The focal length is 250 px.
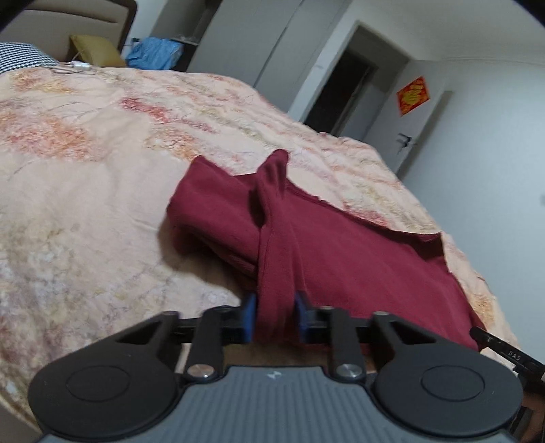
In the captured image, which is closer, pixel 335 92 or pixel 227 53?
pixel 227 53

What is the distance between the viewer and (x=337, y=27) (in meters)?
2.10

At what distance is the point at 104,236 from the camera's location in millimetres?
147

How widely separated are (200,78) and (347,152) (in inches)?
38.08

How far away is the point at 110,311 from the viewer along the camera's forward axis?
0.12 meters

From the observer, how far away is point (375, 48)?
2860 mm

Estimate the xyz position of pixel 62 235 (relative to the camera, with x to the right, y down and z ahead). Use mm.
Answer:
(-147, -1, 128)

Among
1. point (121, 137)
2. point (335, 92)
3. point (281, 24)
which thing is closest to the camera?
point (121, 137)

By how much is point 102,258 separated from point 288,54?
9.848ft

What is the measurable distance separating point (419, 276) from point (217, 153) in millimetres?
355

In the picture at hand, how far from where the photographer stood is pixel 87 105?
31.6 centimetres

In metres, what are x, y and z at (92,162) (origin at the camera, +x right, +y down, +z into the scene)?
(-0.188, -0.076, 0.201)

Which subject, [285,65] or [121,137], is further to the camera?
[285,65]

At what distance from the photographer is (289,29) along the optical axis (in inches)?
83.73

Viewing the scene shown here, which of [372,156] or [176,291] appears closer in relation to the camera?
[176,291]

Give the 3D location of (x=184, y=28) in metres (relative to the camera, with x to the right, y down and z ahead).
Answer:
(-1.167, -2.666, 2.258)

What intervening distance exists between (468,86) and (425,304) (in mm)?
2959

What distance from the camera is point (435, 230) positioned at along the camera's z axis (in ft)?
2.38

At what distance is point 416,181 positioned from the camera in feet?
7.75

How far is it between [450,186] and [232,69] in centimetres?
257.8

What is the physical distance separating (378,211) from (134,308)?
1.835ft

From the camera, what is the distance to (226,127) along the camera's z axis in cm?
53.5

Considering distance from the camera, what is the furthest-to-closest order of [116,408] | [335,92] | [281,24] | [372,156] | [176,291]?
[335,92]
[281,24]
[372,156]
[176,291]
[116,408]
